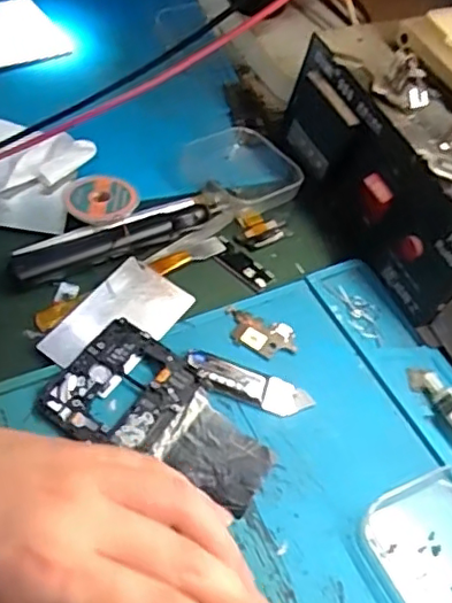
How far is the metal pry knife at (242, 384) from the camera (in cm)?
33.4
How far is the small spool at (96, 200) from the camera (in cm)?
38.7
